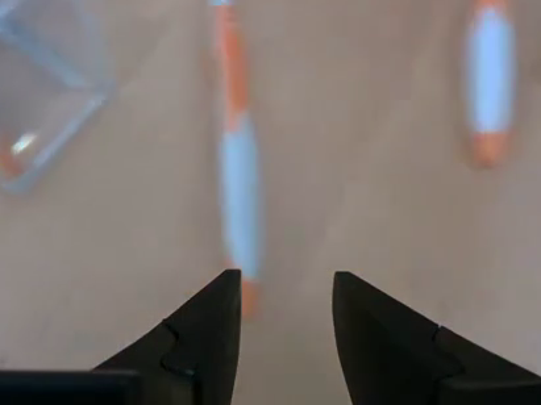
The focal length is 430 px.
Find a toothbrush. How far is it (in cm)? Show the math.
Pixel: (237, 146)
Opposite edges: (220, 145), (256, 144)
Size in pixels = √((256 − 220)² + (145 − 144)²) = 36 px
Real size ≈ 1.3 cm
Depth = focal length × real size ÷ size in pixels = 430 × 1.3 ÷ 36 = 15.5 cm
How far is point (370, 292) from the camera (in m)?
0.091
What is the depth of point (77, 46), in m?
0.168
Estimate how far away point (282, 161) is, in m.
0.156
